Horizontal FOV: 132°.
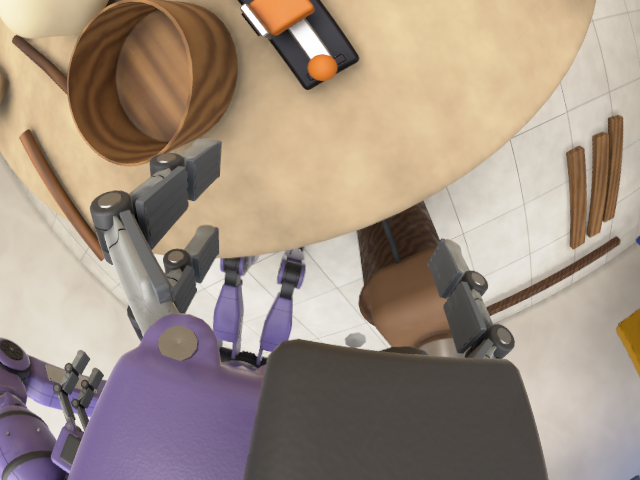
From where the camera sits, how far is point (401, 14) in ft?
0.92

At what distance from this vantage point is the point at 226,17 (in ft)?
0.96

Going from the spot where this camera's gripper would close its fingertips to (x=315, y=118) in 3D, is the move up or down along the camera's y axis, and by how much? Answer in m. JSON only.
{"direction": "up", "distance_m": 0.171}

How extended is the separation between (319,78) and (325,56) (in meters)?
0.02

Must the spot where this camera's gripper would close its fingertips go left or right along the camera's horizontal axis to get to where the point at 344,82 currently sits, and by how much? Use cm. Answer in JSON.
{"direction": "right", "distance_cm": 2.9}

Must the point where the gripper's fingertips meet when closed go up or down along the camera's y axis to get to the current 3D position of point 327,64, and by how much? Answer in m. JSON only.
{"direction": "up", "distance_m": 0.153}

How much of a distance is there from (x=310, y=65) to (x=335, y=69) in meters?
0.02

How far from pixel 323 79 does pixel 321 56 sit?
2.3cm

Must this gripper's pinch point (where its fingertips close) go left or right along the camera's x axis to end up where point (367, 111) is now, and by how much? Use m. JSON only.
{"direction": "right", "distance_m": 0.063}

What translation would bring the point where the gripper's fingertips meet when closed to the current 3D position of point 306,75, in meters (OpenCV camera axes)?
(-0.024, -0.214, 0.175)

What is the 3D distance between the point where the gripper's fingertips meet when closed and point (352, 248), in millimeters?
1328

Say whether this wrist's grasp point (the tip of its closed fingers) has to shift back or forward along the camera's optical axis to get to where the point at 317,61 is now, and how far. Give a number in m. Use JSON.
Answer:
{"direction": "forward", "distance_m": 0.064}

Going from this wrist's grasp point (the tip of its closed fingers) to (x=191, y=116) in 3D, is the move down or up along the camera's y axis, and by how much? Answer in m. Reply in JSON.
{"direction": "up", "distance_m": 0.135}

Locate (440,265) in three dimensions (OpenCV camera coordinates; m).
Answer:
(0.068, 0.014, 0.147)

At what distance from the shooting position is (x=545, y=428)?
3.326ft

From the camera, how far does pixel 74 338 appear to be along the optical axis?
1458 mm

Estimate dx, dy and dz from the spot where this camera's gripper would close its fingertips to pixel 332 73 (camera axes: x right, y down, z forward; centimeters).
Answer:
(0.6, -14.7, 7.2)

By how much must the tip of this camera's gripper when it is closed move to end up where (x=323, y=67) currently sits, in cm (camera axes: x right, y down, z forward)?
(-0.3, -15.0, 6.6)

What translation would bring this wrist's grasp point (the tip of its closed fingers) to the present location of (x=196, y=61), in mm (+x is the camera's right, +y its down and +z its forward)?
(-138, -184, 81)

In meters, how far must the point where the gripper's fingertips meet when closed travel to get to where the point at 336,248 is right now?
1.33
